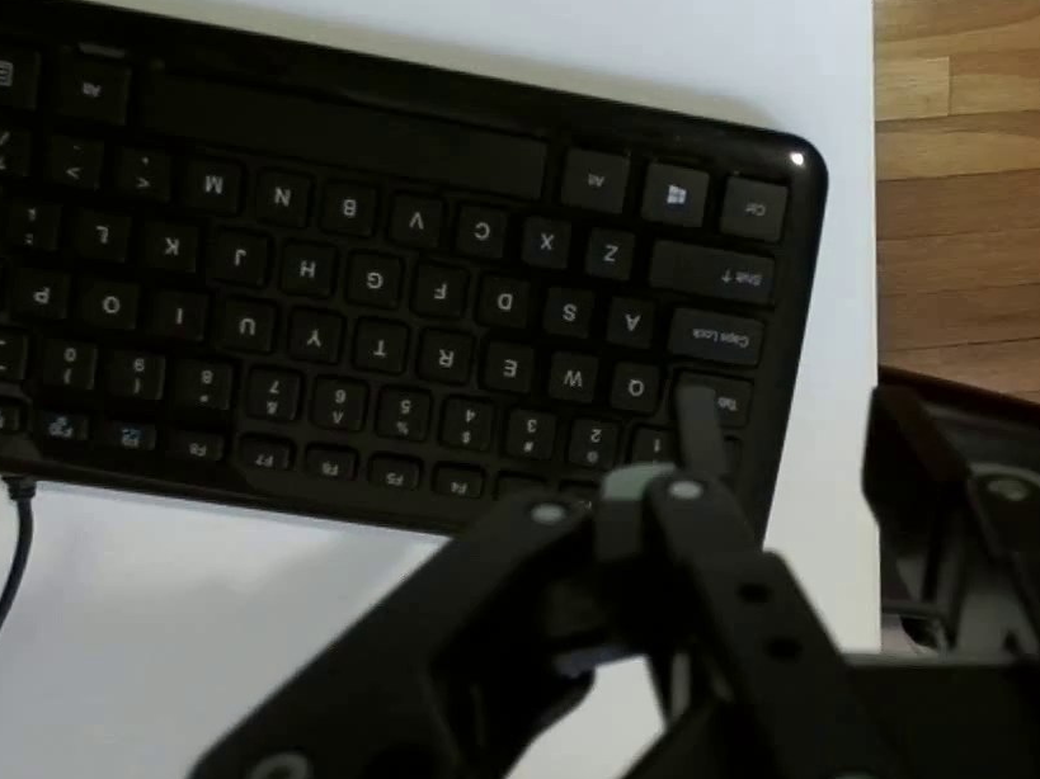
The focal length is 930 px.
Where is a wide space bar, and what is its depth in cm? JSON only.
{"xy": [231, 116], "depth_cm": 26.1}
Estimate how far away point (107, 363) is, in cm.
26.9
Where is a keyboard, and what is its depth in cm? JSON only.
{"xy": [231, 268], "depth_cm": 26.6}
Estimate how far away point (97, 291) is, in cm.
26.4
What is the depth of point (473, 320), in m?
0.275
